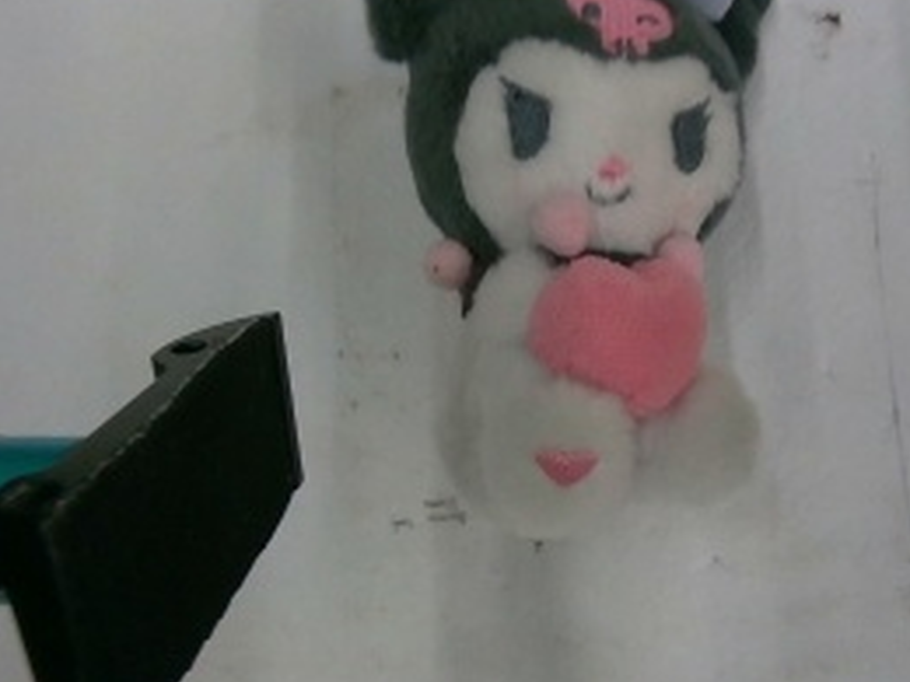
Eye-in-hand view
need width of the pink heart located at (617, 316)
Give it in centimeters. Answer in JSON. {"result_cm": 2.6}
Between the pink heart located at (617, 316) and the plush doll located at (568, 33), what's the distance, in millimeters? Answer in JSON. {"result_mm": 47}
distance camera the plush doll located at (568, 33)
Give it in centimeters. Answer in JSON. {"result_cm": 12.2}
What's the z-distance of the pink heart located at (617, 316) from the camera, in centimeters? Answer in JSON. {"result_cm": 11.4}
